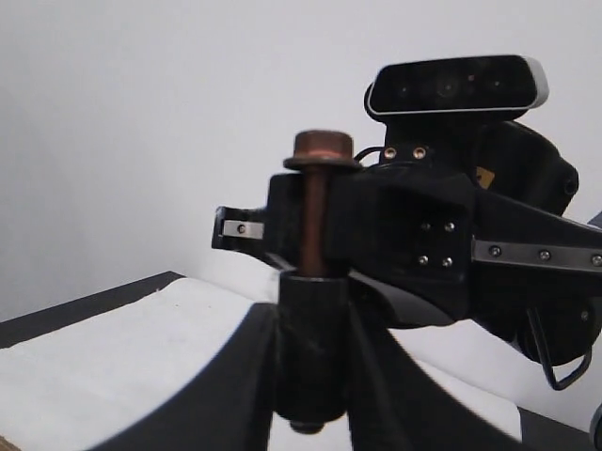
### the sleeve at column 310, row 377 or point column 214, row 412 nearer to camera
point column 214, row 412

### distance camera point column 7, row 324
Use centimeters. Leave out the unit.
60.8

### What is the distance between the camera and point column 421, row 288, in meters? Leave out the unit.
0.147

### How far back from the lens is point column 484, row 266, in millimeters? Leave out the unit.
172

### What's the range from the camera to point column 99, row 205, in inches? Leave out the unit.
37.3

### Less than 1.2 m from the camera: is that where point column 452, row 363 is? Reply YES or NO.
YES

